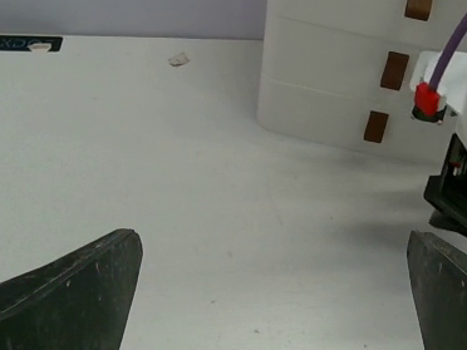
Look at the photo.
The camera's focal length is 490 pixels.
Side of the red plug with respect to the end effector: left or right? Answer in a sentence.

Relative to my fingers, the red plug is on my right.

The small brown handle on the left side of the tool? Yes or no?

No

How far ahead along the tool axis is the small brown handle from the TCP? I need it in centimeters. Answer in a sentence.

For the fingertips to be even with the small brown handle, the arm must advance 31.1 centimetres.

